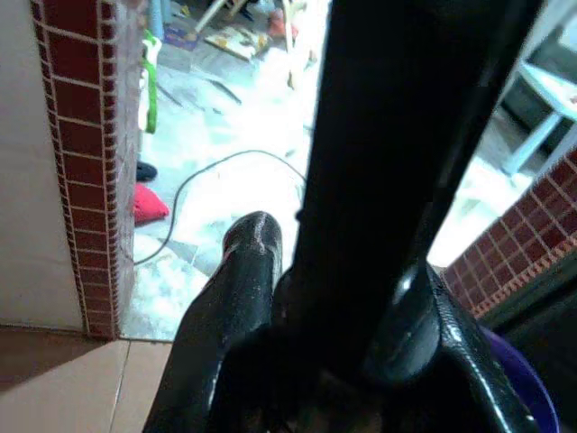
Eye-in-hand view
Query: Determine the distance from the dark blurred bar at (397, 162) to point (173, 266).
A. 102.4 cm B. 49.7 cm C. 211.1 cm D. 24.1 cm
Result: A
Query: Determine the distance from point (398, 252) to point (199, 229).
A. 328.1 cm B. 64.2 cm C. 110.6 cm D. 190.5 cm
Result: C
Query: Determine the distance from point (60, 235) to point (61, 192).
A. 20.1 cm B. 10.5 cm
Result: B
Query: Determine the distance from point (169, 267) to point (544, 274).
A. 26.6 cm B. 49.5 cm C. 92.1 cm
Result: C
Query: Could you estimate how far point (61, 192) is from the camera?
A. 81.8 cm B. 129.9 cm C. 51.5 cm
Result: C
